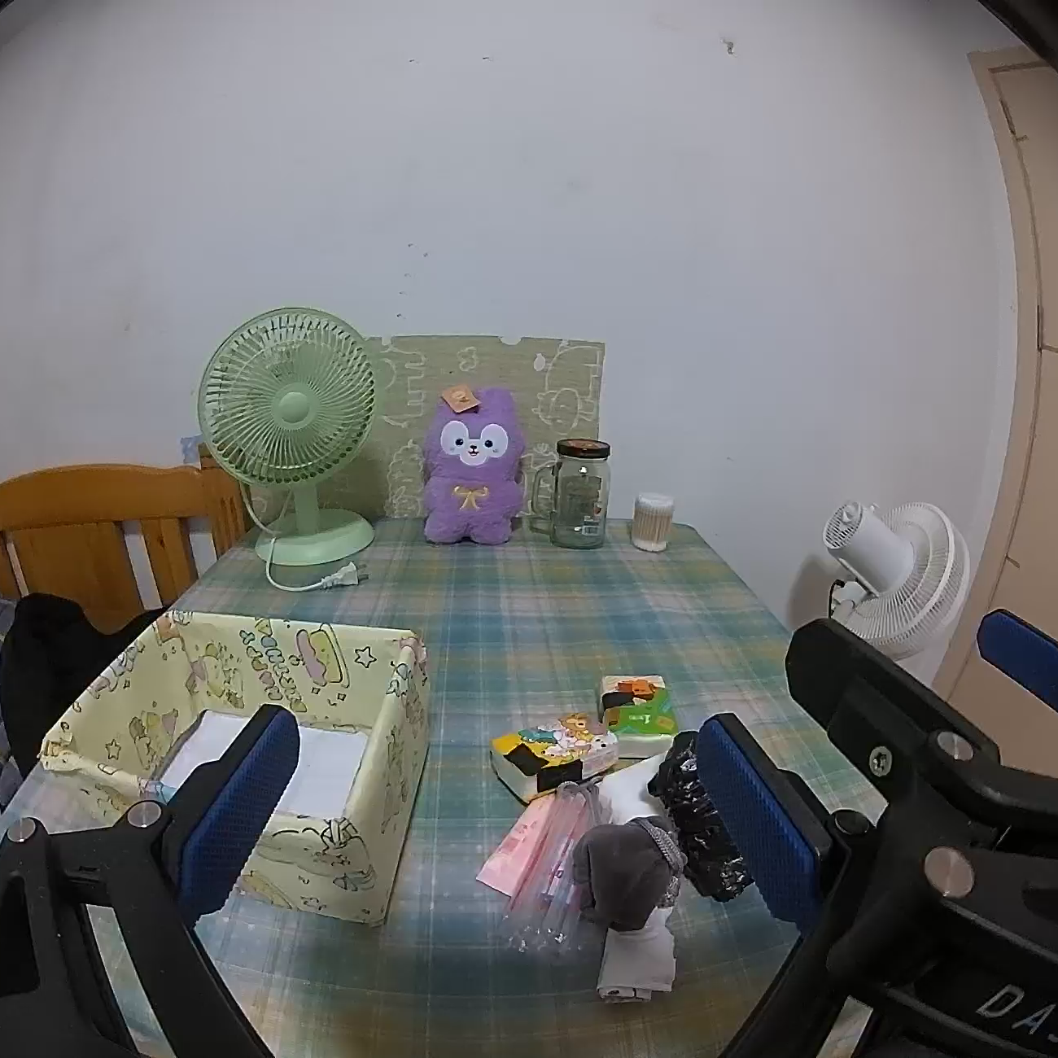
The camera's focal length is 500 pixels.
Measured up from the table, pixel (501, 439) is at 13.8 centimeters.
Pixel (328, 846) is 8.8 centimeters above the table.
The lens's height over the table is 26.4 centimeters.
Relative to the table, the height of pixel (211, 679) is 4.8 centimeters.
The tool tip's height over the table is 17.7 centimeters.
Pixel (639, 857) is 5.4 centimeters above the table.
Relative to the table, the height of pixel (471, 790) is 0.0 centimeters.
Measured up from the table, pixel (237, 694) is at 3.8 centimeters.
